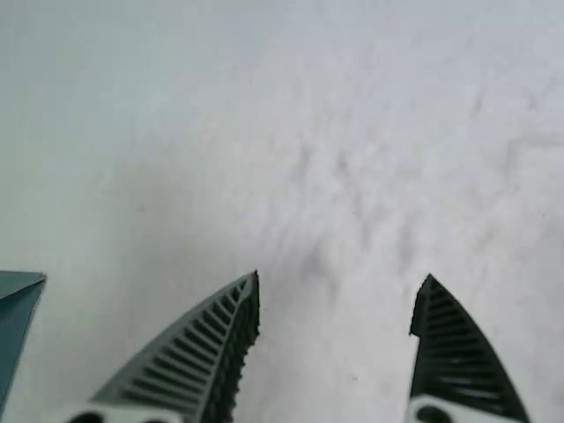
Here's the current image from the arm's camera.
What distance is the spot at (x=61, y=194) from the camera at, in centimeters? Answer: The depth is 20.5 cm.
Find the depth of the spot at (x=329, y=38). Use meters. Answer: That's 0.211 m.
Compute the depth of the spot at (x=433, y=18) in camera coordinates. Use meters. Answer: Approximately 0.204 m.
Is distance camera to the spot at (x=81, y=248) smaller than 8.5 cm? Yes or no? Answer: No.
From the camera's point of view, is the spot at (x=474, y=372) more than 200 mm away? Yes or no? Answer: No.
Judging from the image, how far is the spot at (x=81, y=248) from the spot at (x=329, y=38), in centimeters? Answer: That's roughly 16.3 cm.
